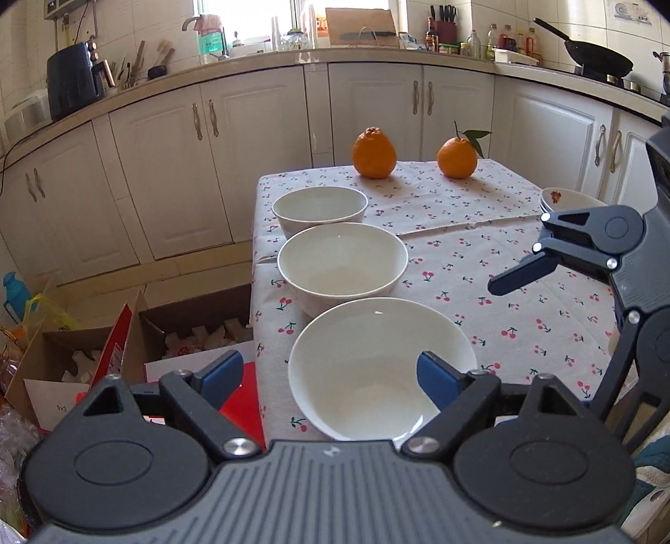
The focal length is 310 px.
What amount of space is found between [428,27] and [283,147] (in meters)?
1.127

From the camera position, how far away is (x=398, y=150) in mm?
1193

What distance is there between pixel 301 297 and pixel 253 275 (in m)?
0.120

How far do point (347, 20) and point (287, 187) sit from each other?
1299 mm

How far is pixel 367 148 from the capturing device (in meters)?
0.506

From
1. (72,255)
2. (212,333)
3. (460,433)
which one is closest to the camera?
(460,433)

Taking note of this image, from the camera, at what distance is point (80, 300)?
1.204 meters

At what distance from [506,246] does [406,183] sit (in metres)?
0.233

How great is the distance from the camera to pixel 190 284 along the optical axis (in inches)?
50.01

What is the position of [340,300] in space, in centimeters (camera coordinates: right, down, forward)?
(0.6, 1.4, 22.0)

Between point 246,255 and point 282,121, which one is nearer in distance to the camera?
point 282,121

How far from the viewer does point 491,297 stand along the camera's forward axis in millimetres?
288

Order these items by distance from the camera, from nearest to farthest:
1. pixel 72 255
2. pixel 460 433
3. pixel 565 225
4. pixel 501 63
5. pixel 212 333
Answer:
pixel 460 433 < pixel 565 225 < pixel 212 333 < pixel 501 63 < pixel 72 255

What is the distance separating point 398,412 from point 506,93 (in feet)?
4.583

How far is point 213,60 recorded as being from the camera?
1.121 metres

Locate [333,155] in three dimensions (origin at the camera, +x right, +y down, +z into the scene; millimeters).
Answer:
(7, -493, 1159)

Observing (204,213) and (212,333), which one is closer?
(212,333)

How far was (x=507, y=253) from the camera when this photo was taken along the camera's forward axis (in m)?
0.347

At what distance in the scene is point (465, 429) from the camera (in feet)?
0.213

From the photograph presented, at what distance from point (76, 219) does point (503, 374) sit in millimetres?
1517

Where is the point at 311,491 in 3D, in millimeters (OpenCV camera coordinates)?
(-4, 36, 44)

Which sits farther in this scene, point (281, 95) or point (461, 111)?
point (461, 111)

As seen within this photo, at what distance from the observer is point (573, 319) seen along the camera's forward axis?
250 mm
